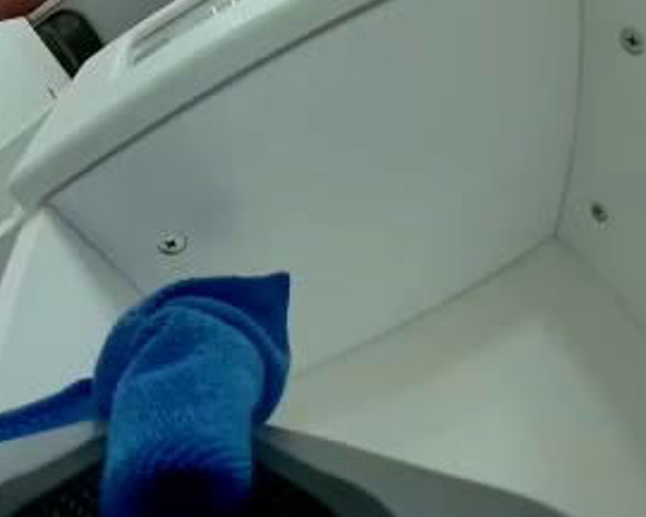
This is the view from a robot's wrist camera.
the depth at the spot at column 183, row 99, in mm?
127 millimetres

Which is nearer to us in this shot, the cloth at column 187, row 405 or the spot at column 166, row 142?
the cloth at column 187, row 405

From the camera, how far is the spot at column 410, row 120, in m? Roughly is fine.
0.18 metres

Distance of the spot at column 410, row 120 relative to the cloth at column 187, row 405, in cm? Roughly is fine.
16 centimetres

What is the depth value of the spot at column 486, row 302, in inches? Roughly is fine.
12 inches

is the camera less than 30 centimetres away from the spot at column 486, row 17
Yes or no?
yes

